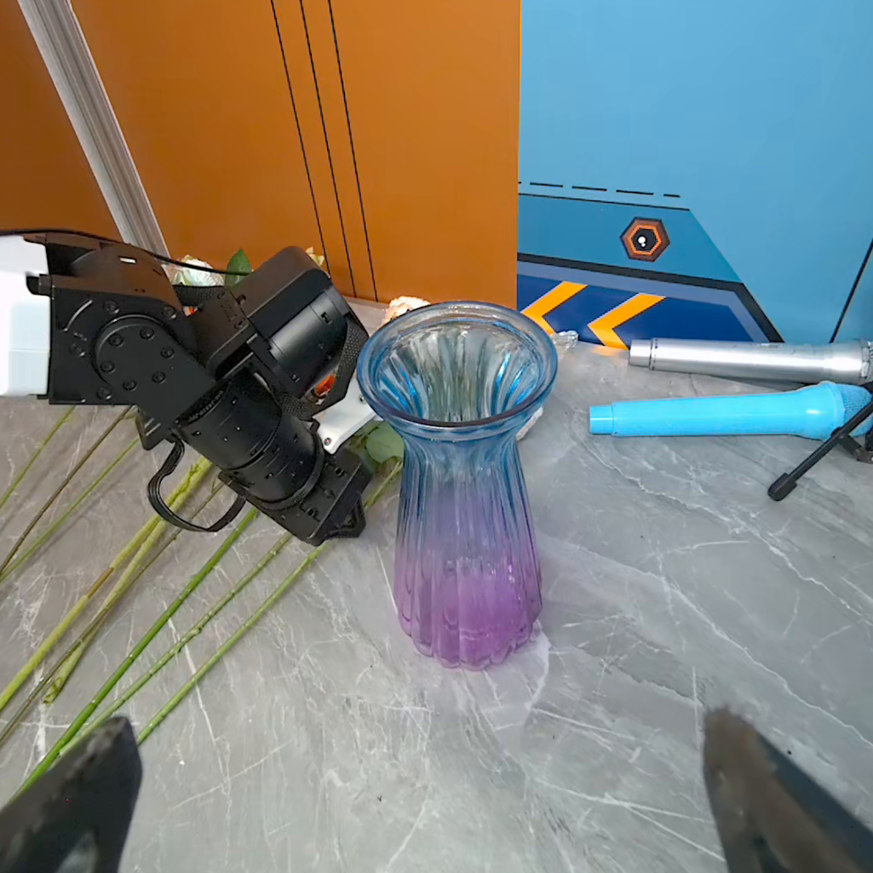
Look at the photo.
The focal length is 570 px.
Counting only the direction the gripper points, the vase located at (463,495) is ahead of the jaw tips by 20.2 centimetres.
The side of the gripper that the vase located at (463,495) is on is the right.
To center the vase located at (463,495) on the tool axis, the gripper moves 2.1 centimetres to the right and 8.7 centimetres down.
